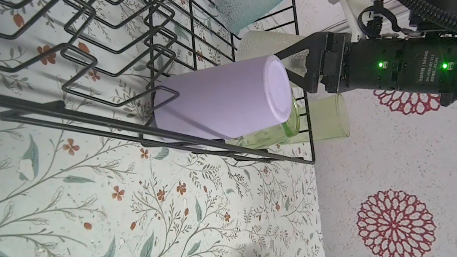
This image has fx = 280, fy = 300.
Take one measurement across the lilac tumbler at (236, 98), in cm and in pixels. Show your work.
Actual size ≈ 14.4 cm
Opposite edges: (154, 117), (290, 87)
Apparent size = sqrt((290 - 154)^2 + (117 - 87)^2) = 139 px
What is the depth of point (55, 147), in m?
0.248
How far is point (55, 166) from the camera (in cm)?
24.4
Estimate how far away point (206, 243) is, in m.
0.383
